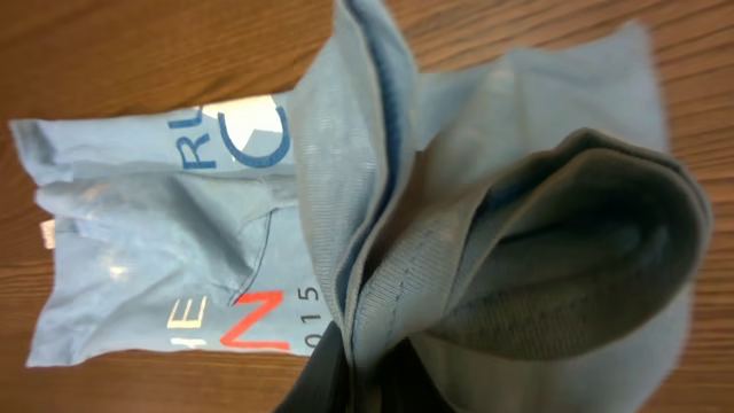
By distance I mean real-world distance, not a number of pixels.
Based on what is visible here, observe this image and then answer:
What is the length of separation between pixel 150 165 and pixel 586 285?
0.320 metres

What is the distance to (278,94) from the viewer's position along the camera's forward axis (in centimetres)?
26.0

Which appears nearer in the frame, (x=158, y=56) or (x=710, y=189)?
(x=710, y=189)

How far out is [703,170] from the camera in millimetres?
193

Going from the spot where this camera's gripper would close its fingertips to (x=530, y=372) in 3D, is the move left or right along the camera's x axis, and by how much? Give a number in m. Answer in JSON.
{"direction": "right", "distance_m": 0.088}

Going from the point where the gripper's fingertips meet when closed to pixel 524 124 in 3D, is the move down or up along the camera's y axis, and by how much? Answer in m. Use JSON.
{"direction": "up", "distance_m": 0.080}

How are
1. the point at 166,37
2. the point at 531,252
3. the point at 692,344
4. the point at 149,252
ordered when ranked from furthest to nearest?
the point at 149,252, the point at 166,37, the point at 692,344, the point at 531,252

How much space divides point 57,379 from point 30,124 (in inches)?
10.07

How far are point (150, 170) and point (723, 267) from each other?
38.5cm

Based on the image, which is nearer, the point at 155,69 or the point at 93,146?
the point at 155,69

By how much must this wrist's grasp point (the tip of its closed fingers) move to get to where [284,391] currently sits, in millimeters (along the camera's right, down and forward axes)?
(-61, 112, 196)

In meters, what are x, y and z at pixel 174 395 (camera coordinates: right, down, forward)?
(-0.167, 0.169, 0.328)

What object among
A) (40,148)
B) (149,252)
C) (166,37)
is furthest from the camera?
(40,148)

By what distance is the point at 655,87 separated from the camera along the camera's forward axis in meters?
0.196

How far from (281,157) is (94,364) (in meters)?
0.290

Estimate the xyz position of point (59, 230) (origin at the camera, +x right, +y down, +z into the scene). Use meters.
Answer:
(-0.272, 0.022, 0.328)

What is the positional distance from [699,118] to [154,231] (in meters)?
0.340

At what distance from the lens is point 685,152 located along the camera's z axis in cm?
19.4

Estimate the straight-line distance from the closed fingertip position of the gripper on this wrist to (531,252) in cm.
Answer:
12.0

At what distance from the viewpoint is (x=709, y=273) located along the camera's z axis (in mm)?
197

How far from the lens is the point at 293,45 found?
0.258 m

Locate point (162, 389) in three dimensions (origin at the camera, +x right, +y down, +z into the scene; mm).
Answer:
(-181, 166, 332)

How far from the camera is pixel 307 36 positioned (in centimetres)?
25.4

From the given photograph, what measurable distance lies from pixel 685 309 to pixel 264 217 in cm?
26.3

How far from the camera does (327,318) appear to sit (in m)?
0.251

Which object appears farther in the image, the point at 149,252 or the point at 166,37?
the point at 149,252

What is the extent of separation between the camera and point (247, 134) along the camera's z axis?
0.273 meters
